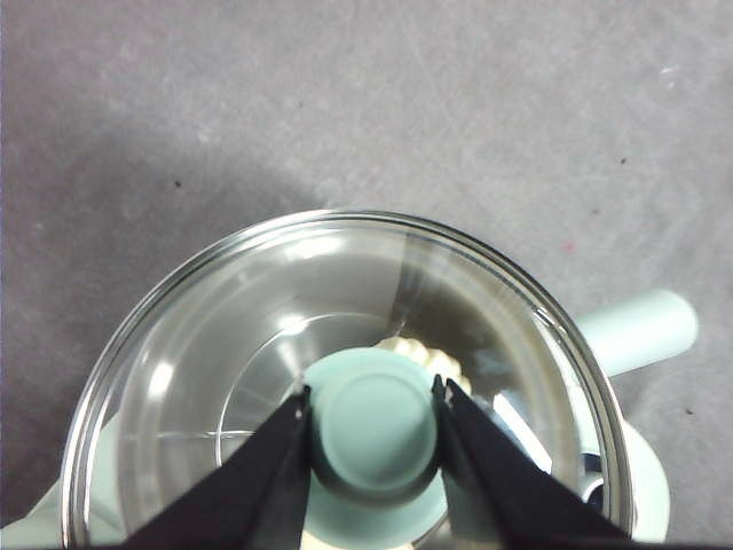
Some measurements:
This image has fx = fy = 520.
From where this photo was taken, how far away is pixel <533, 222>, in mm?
About 373 mm
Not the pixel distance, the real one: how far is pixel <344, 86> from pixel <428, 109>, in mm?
About 65 mm
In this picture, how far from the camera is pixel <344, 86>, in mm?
About 384 mm
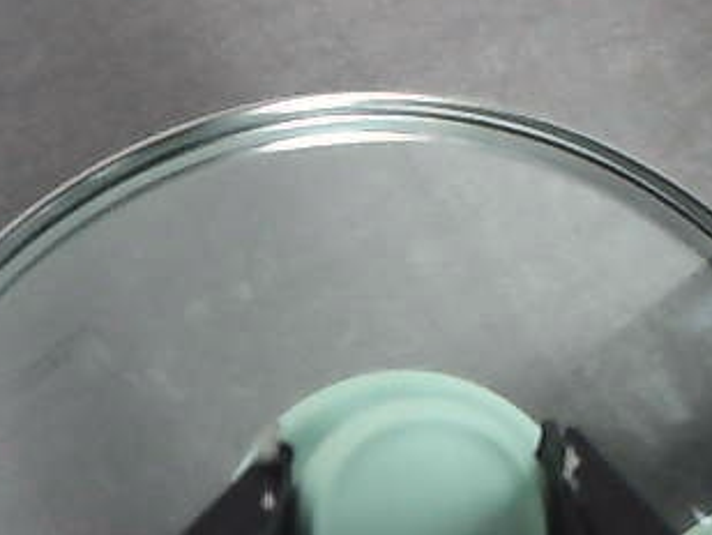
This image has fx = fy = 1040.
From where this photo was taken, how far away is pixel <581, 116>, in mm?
About 447 mm
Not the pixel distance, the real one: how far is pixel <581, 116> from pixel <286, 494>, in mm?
About 364 mm
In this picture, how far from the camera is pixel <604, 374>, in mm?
About 397 mm
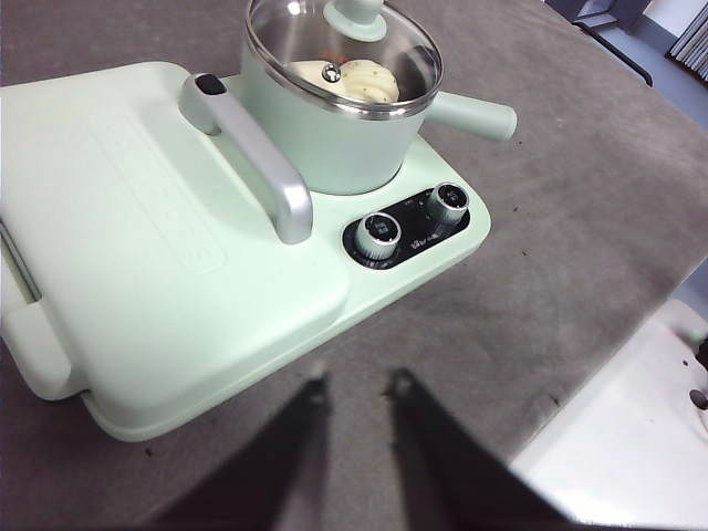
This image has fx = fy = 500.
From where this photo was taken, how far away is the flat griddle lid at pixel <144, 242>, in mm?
About 301 mm
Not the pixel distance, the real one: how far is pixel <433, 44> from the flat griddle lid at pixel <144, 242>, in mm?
About 282 mm
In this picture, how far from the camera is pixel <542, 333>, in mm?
About 468 mm
